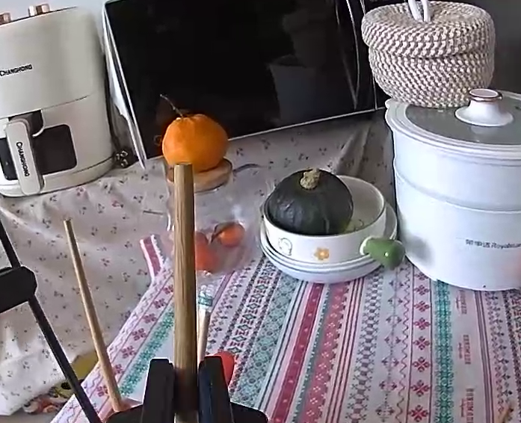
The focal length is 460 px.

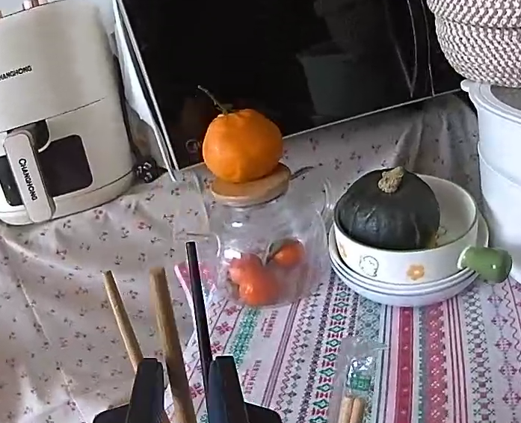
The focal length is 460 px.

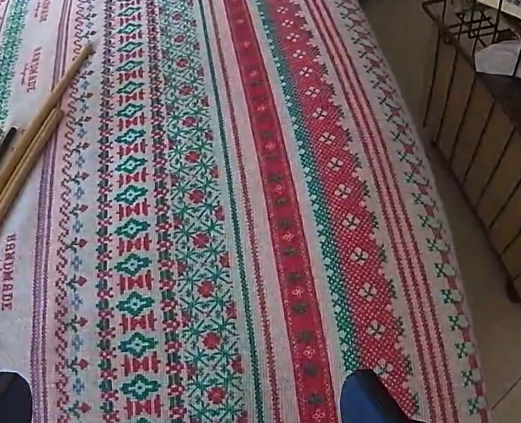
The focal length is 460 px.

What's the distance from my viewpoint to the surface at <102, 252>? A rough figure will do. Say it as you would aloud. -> twenty centimetres
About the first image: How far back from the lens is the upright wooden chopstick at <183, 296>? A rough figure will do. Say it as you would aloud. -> thirteen centimetres
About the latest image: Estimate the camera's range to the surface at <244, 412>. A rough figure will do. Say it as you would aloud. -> sixteen centimetres
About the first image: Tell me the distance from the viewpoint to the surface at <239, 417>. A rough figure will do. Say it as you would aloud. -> ten centimetres
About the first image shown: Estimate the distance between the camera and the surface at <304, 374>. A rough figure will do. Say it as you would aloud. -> forty-two centimetres
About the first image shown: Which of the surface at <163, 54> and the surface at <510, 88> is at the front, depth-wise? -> the surface at <163, 54>
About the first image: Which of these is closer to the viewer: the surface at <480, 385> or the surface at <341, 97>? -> the surface at <480, 385>
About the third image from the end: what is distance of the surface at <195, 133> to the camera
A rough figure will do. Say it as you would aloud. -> fifty-four centimetres
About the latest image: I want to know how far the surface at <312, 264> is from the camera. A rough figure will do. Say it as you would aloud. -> eighteen centimetres
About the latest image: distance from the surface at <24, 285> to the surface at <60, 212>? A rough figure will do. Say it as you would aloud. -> four centimetres
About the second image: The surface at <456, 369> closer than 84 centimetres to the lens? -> yes
